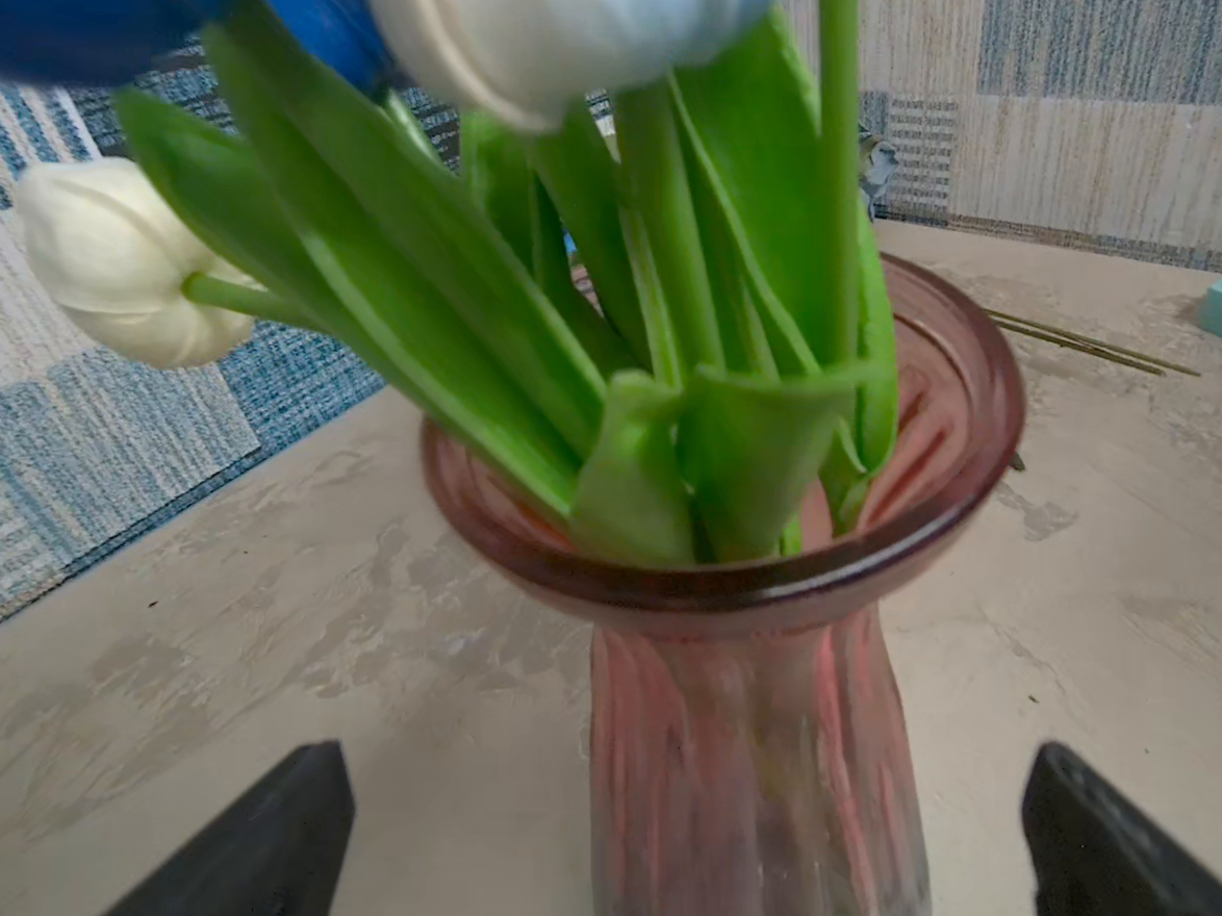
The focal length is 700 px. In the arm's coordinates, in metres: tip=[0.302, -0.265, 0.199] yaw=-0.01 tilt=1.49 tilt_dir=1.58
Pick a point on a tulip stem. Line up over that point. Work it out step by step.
Tulip stem: pixel (213, 293)
Going straight down, the gripper lands: below the image
Offset right in the image ≈ -0.080 m
Offset up in the image ≈ 0.067 m
Image right, in the arm's axes = (cos(yaw), sin(yaw)) = (cos(-0.01), sin(-0.01)) = (1.000, -0.010)
Image up, in the arm's axes = (-sin(yaw), cos(yaw)) = (0.010, 1.000)
Move = offset right × image right + offset up × image up = -0.080 × (1.000, -0.010) + 0.067 × (0.010, 1.000) = (-0.079, 0.068) m
Goal = tip + move = (0.302, -0.265) + (-0.079, 0.068) = (0.223, -0.197) m
Length of the move = √((-0.079)² + 0.068²) = 0.104 m
Already lined up (within 0.02 m)? 0.104 ≥ 0.02, so no
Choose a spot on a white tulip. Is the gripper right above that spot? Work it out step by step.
White tulip: pixel (109, 250)
Going straight down, the gripper lands: below the image
Offset right in the image ≈ -0.090 m
Offset up in the image ≈ 0.061 m
Image right, in the arm's axes = (cos(yaw), sin(yaw)) = (cos(-0.01), sin(-0.01)) = (1.000, -0.010)
Image up, in the arm's axes = (-sin(yaw), cos(yaw)) = (0.010, 1.000)
Move = offset right × image right + offset up × image up = -0.090 × (1.000, -0.010) + 0.061 × (0.010, 1.000) = (-0.089, 0.062) m
Goal = tip + move = (0.302, -0.265) + (-0.089, 0.062) = (0.213, -0.203) m
Length of the move = √((-0.089)² + 0.062²) = 0.108 m
Lined up (within 0.02 m)? 0.108 ≥ 0.02, so no
